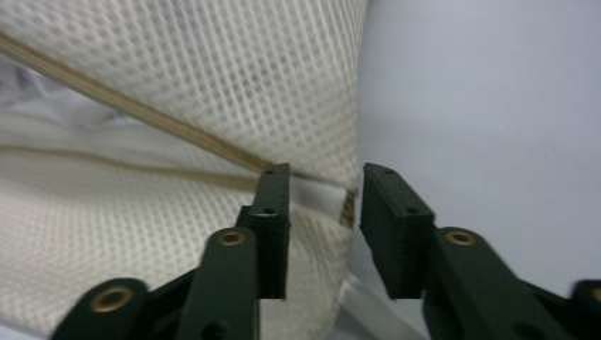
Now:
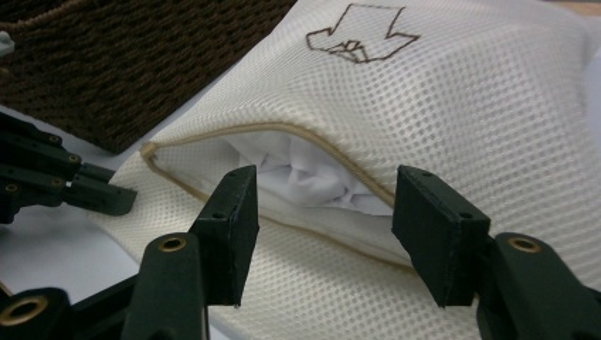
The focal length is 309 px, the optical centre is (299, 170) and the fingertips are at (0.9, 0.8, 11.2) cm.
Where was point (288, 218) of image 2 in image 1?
[53, 144]
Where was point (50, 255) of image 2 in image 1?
out of view
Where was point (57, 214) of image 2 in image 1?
out of view
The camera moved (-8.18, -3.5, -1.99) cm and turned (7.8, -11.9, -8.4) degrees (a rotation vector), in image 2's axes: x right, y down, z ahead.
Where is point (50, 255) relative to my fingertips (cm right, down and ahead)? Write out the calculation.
In image 1: out of view, so can't triangulate
Depth ≈ 22.1 cm
Right of the camera ≈ -18.0 cm
Down from the camera ≈ 6.2 cm
From the fingertips = (right, down, depth) - fingertips = (-18.0, 6.2, 22.1) - (0.9, 0.8, 11.2) = (-18.9, 5.4, 10.9) cm
If I closed now, would that point be between the fingertips? no
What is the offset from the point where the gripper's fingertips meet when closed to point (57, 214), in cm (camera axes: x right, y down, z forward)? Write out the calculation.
In image 1: out of view, so can't triangulate
Depth ≈ 24.8 cm
Right of the camera ≈ -19.6 cm
Down from the camera ≈ 3.6 cm
From the fingertips = (right, down, depth) - fingertips = (-19.6, 3.6, 24.8) - (0.9, 0.8, 11.2) = (-20.5, 2.8, 13.6) cm
If I closed now, would that point be between the fingertips? no
